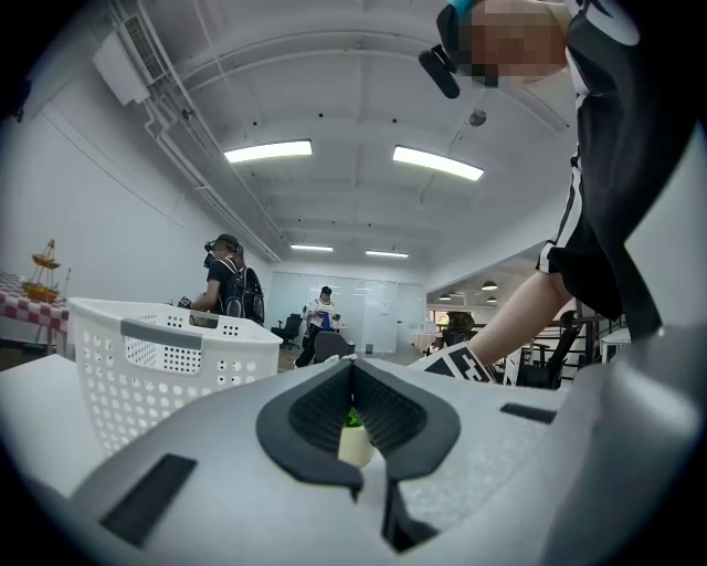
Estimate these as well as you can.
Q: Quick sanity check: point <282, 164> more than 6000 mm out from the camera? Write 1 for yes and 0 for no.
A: 0
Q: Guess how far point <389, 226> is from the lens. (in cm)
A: 468.8
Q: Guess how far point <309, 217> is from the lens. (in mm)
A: 4448
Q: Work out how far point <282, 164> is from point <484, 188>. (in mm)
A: 4065
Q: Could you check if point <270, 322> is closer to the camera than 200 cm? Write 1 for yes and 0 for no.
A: 0
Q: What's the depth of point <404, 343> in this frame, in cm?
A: 495.3
